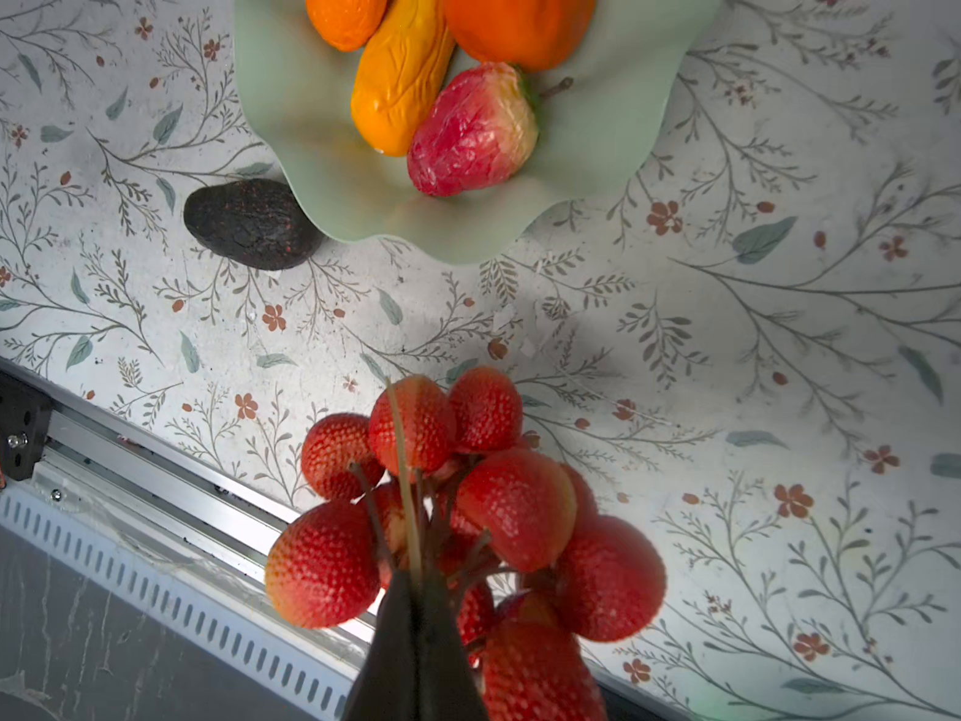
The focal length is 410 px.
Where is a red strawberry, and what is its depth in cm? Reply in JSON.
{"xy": [323, 568], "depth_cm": 13.1}
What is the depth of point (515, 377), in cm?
25.6
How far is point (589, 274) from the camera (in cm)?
24.4
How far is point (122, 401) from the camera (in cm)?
31.9
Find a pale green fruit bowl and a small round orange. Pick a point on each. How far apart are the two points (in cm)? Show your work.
Pale green fruit bowl: pixel (355, 192), depth ≈ 22.8 cm
Small round orange: pixel (343, 29), depth ≈ 21.8 cm
Gap in the image plane ≈ 7.7 cm
Depth gap = 22.8 − 21.8 = 1.0 cm
Total distance = √(gap in the image plane² + depth gap²) = √(7.7² + 1.0²) = 7.8 cm
